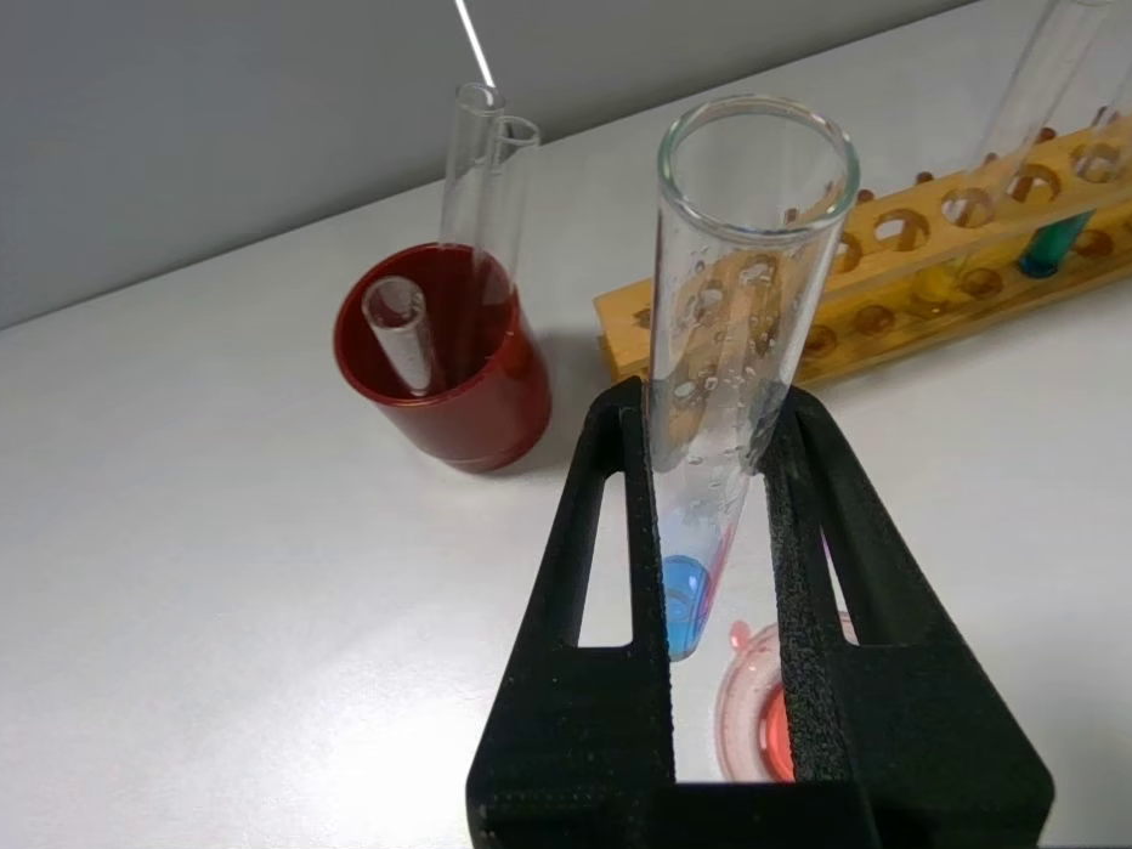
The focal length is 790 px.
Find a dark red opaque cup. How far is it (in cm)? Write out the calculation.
Position in the image: (474, 423)
Opposite edges: (392, 422), (514, 289)
Size in the image = √((514 − 392)² + (422 − 289)²) = 180 px
Real size ≈ 7.5 cm
Depth = focal length × real size / size in the image = 790 × 7.5 / 180 = 32.9 cm
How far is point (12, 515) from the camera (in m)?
0.428
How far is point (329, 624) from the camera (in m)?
0.376
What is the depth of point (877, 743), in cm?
7.1
